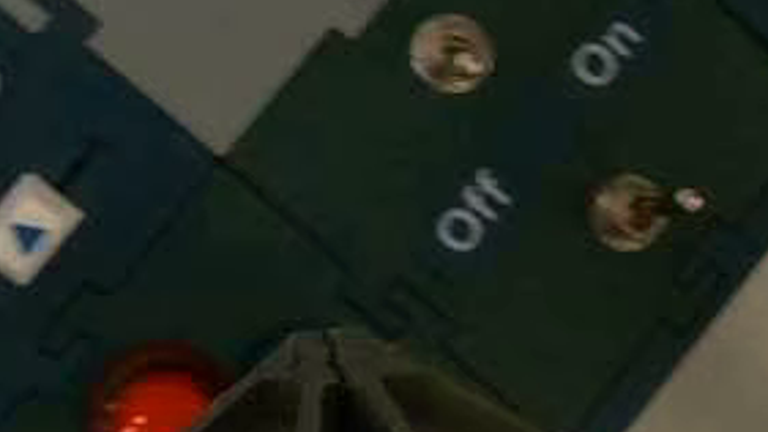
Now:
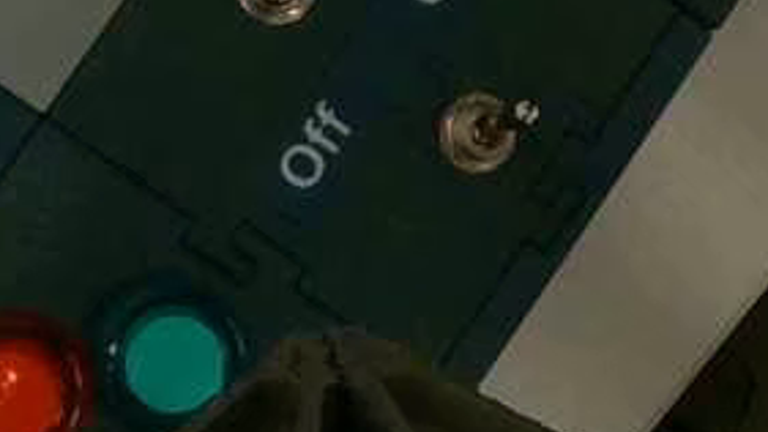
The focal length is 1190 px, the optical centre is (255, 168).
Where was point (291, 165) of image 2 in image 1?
[448, 228]
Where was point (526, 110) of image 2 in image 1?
[688, 198]
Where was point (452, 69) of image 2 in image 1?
[609, 150]
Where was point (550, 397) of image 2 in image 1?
out of view
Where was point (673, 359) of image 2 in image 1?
out of view
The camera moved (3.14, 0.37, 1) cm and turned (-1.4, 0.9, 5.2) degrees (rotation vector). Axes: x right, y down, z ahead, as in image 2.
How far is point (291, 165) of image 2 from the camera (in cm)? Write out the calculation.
In image 1: (448, 228)
Lens distortion: small
With the camera's turn undone = (448, 228) rotated by (1.4, -0.9, -5.2) degrees = (432, 182)
Shift in x = 432 - 291 = 141 px
Pixels from centre = 432 - 255 = 177 px
Depth = (focal length * move right - pixels from centre * move ahead) / shift = (1190 * 3.14 - 177 * 1) / 141 = (3736.6 - 177) / 141 = 3559.6 / 141 = 25.2 cm
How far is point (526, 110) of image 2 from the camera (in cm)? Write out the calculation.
In image 1: (688, 198)
Lens distortion: small
With the camera's turn undone = (688, 198) rotated by (1.4, -0.9, -5.2) degrees = (667, 131)
Shift in x = 667 - 526 = 141 px
Pixels from centre = 667 - 255 = 412 px
Depth = (focal length * move right - pixels from centre * move ahead) / shift = (1190 * 3.14 - 412 * 1) / 141 = (3736.6 - 412) / 141 = 3324.6 / 141 = 23.6 cm
